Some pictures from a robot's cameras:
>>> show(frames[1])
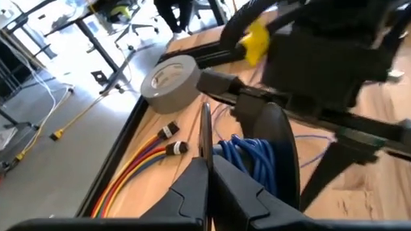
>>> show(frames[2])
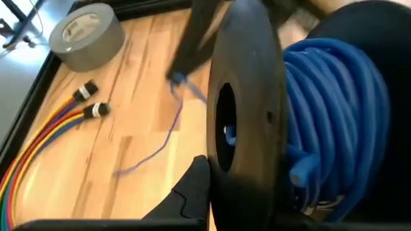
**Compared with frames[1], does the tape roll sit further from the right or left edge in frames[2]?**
right

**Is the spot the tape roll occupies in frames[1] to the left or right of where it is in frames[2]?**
right

